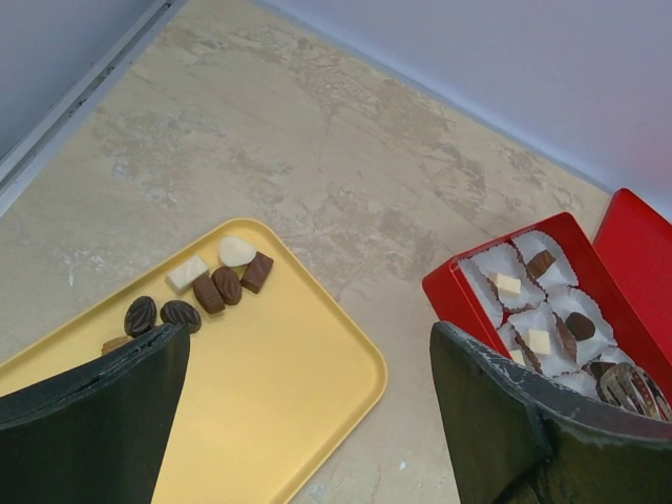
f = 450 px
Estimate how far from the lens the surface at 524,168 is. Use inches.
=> 25.4
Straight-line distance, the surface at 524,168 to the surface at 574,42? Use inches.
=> 6.6
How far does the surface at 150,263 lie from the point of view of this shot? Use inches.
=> 15.9
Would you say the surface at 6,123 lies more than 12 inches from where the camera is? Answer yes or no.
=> yes
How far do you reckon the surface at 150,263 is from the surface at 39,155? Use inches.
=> 6.1
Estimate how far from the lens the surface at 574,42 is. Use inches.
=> 21.9
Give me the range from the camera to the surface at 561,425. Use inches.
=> 2.7
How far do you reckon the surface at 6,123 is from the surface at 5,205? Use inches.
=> 3.7
